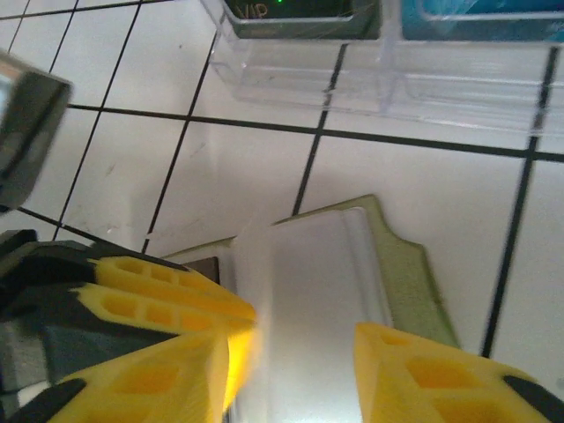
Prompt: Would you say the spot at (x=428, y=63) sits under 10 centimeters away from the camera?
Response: No.

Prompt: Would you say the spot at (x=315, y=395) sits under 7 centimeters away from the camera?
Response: No.

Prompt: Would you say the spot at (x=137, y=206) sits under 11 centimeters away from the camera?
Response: No.

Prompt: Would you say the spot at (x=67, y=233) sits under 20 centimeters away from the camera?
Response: No.

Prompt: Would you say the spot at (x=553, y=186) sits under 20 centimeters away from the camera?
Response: Yes.

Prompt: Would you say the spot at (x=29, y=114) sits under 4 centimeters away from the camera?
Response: No.

